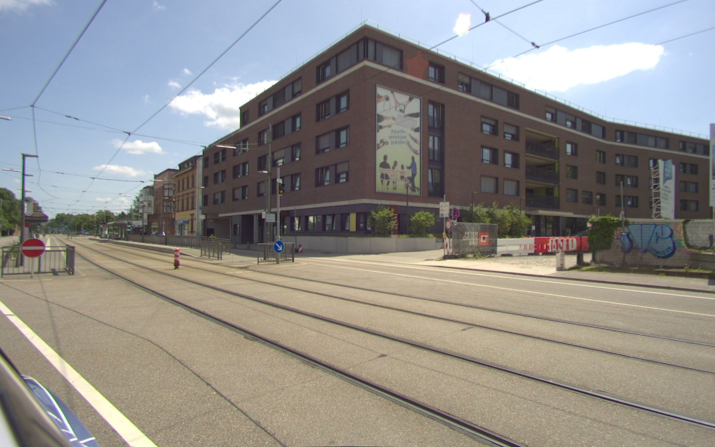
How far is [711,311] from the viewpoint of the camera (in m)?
7.14

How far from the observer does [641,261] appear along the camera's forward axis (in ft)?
49.2

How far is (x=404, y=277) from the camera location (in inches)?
483

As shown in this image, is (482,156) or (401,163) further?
(482,156)

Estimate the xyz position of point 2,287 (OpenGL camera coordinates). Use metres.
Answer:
(-9.16, -1.66, -9.73)

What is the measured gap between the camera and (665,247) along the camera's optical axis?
48.7ft

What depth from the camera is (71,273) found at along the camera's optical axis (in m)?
12.8

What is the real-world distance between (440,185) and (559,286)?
23962mm

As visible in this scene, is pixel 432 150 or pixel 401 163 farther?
pixel 432 150

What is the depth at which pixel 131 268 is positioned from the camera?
1602 centimetres

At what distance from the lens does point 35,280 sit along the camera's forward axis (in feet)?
36.9

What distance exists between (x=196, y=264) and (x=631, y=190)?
199ft

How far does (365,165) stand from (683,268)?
64.2ft

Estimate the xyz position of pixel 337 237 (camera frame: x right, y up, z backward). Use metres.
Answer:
(-1.11, -1.18, -29.23)

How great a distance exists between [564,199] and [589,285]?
39985 millimetres

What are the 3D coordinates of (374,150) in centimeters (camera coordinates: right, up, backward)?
(181, 547, -2927)

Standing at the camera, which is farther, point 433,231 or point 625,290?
point 433,231

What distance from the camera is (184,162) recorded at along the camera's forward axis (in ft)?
223

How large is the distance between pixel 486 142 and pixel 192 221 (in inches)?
1963

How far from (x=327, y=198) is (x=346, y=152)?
4374 millimetres

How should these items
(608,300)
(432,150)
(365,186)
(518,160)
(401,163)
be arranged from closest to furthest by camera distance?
(608,300)
(365,186)
(401,163)
(432,150)
(518,160)

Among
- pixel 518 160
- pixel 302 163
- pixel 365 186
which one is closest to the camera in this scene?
pixel 365 186

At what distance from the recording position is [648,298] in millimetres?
8612
